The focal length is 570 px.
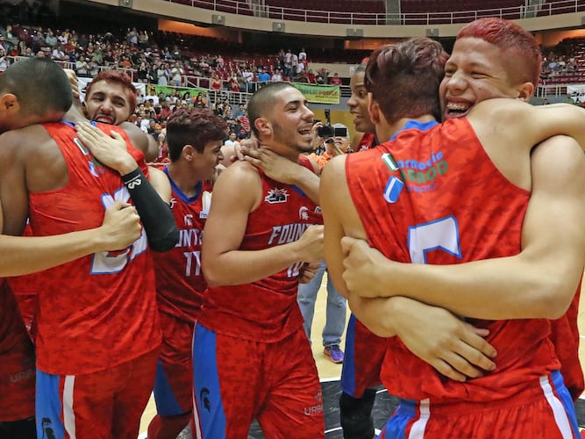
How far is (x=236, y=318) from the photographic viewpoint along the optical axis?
2530 mm

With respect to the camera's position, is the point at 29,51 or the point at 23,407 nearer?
the point at 23,407

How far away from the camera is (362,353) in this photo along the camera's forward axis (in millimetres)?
2880

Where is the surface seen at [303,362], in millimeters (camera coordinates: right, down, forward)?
(50, 647, 2601)

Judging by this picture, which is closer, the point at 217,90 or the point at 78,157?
the point at 78,157

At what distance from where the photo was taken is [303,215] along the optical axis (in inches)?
103

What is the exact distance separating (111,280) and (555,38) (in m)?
32.5

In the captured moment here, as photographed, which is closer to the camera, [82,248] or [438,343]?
[438,343]

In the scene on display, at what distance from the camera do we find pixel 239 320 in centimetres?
252

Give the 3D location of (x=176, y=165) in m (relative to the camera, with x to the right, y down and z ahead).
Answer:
(-0.63, -0.29, 3.04)

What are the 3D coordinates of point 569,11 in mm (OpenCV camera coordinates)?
(12945, -9711, 27127)

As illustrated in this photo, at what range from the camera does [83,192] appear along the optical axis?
6.76ft

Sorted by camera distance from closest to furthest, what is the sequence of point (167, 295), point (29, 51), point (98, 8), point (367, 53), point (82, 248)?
point (82, 248), point (167, 295), point (29, 51), point (98, 8), point (367, 53)

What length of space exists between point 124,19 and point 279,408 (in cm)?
2477

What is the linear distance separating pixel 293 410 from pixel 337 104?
21.3 m

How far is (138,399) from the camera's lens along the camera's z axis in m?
2.25

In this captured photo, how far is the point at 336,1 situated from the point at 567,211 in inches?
1203

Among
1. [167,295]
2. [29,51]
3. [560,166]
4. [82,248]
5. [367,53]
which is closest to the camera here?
[560,166]

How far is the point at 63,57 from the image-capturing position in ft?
54.2

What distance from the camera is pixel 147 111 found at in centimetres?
1414

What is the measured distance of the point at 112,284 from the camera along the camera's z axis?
83.2 inches

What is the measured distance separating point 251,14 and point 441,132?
2728cm

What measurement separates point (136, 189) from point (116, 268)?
0.31 metres
